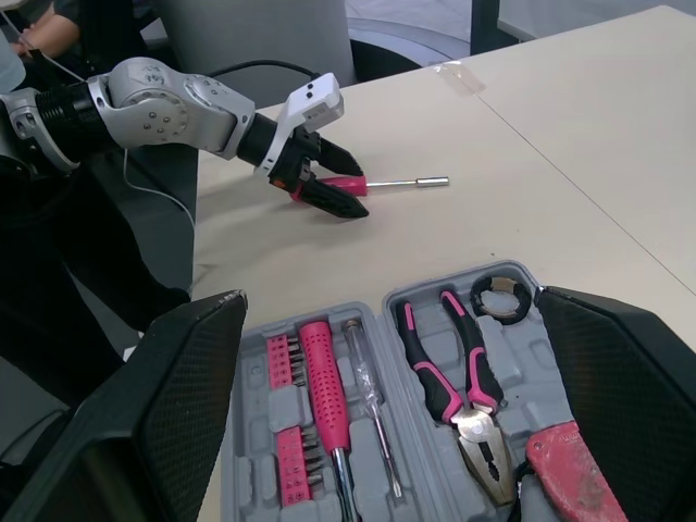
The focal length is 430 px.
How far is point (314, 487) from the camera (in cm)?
25.4
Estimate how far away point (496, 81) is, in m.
0.613
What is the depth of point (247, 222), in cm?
46.6
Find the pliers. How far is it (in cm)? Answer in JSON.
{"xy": [482, 445], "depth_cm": 25.0}
